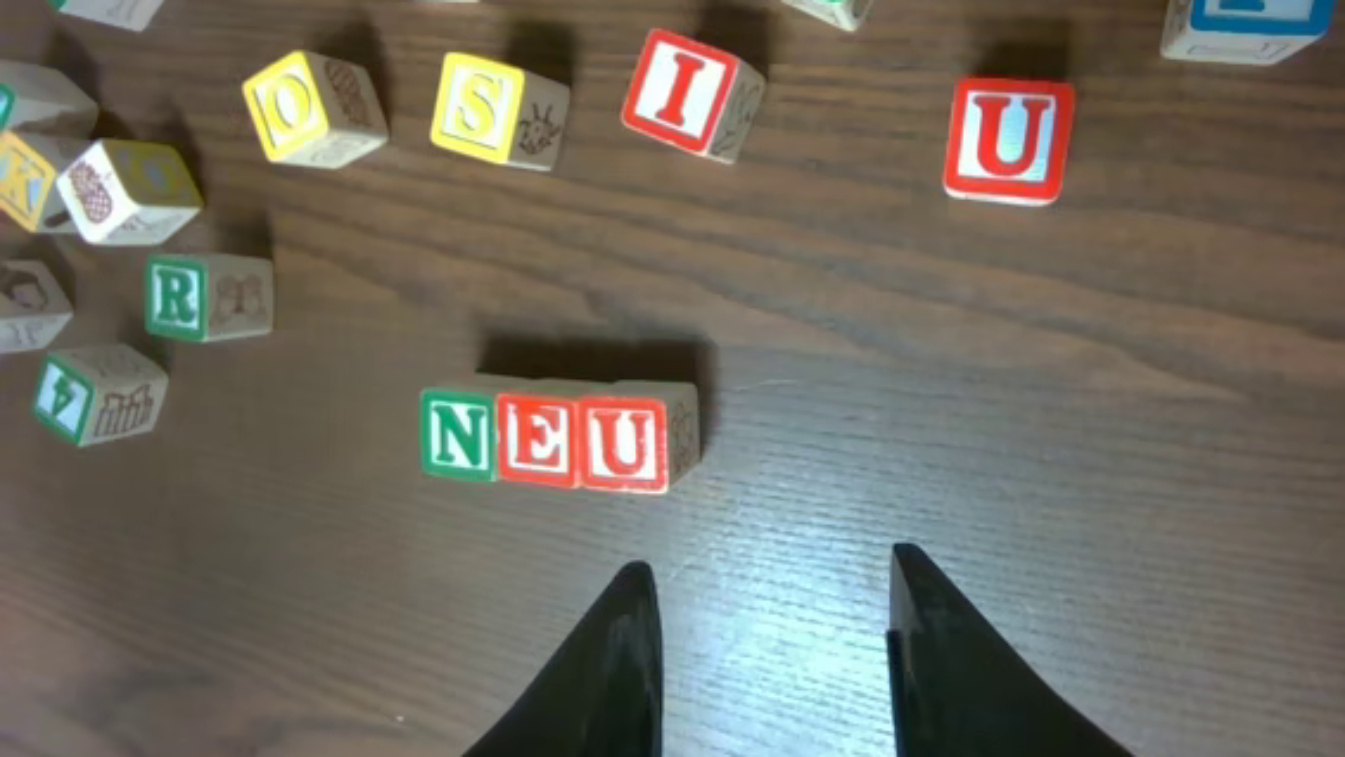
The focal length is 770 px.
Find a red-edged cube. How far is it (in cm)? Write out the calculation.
Position in the image: (1014, 115)
Edges: (1002, 203), (1016, 82)
Size in pixels = sqrt((1016 - 1002)^2 + (203 - 82)^2) = 122 px
Physical size: about 3.1 cm
Depth = focal length * physical size / size in pixels = 770 * 3.1 / 122 = 19.6 cm
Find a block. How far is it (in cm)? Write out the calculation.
Position in the image: (698, 91)
Edges: (636, 75), (754, 119)
Size in pixels = sqrt((754 - 636)^2 + (119 - 75)^2) = 126 px
Physical size: about 3.9 cm
Depth = focal length * physical size / size in pixels = 770 * 3.9 / 126 = 23.8 cm
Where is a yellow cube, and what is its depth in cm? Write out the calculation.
Position in the image: (504, 110)
Edges: (437, 98), (564, 129)
Size in pixels = sqrt((564 - 437)^2 + (129 - 98)^2) = 131 px
Physical size: about 4.1 cm
Depth = focal length * physical size / size in pixels = 770 * 4.1 / 131 = 24.1 cm
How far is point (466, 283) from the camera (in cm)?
28.7
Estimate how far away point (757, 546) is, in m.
0.267
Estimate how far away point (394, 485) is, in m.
0.307
